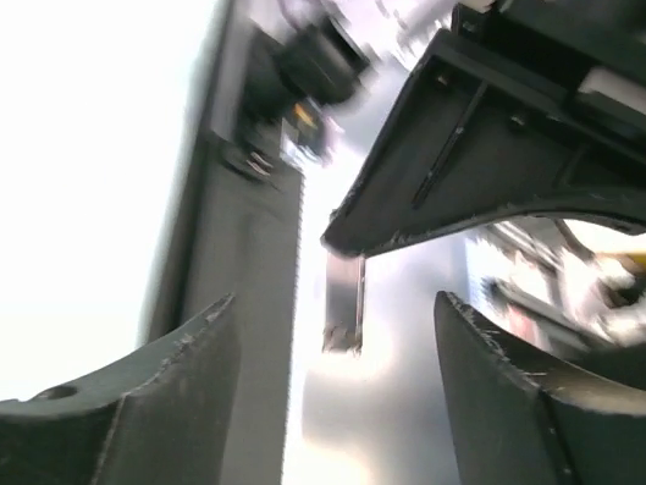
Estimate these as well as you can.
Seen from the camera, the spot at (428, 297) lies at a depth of 0.665m.
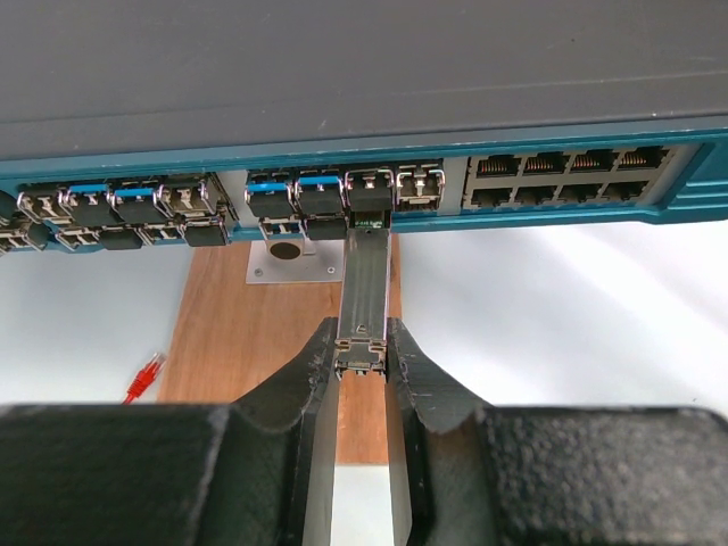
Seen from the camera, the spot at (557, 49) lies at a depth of 0.135m.
